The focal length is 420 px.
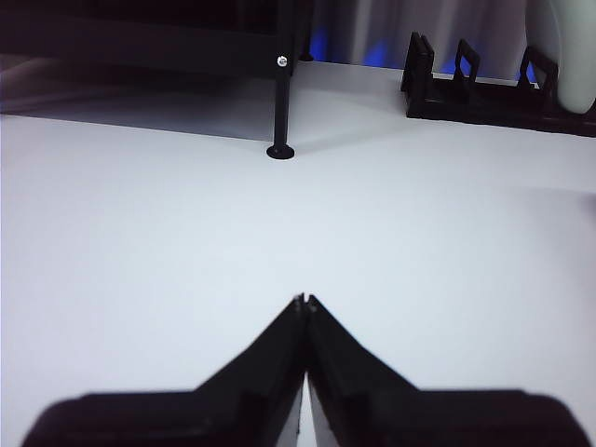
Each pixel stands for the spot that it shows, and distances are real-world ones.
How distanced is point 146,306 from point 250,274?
0.223ft

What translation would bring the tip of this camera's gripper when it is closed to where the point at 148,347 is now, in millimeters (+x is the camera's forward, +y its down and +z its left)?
(103, 42, 87)

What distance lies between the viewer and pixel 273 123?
0.499 m

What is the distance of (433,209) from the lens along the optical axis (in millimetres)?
371

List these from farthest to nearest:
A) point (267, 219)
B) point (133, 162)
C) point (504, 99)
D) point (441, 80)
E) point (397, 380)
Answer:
point (441, 80) → point (504, 99) → point (133, 162) → point (267, 219) → point (397, 380)

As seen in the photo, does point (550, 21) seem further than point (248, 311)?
Yes

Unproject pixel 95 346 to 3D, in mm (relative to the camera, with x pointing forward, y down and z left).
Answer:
(233, 67, 115)

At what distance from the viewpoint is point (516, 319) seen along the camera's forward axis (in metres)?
0.271

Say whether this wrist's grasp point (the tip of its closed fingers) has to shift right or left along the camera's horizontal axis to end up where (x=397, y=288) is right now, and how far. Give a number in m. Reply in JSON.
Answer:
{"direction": "right", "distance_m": 0.063}

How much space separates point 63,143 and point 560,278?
45.3cm

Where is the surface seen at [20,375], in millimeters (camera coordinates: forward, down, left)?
(216, 78, 145)

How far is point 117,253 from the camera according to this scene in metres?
0.295

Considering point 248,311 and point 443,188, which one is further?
point 443,188

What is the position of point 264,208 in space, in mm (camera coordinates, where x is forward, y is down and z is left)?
(354, -13, 34)

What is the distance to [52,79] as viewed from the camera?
0.563 metres

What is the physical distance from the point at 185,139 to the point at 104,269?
206 mm

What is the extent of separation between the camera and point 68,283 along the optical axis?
10.62 inches

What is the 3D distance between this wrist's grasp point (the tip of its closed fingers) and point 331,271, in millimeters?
165

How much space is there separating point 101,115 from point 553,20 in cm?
52.8

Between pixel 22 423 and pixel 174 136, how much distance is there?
1.037ft

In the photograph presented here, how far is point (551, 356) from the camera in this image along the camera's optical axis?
0.820ft

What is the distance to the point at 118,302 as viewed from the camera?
260mm

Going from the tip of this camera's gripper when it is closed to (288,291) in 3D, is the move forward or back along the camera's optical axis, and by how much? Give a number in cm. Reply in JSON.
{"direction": "forward", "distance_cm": 14.5}

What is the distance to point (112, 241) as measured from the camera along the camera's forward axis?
305mm

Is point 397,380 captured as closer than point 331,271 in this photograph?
Yes

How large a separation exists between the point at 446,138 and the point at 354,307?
31.0 centimetres

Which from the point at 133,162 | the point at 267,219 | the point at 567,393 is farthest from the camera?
the point at 133,162
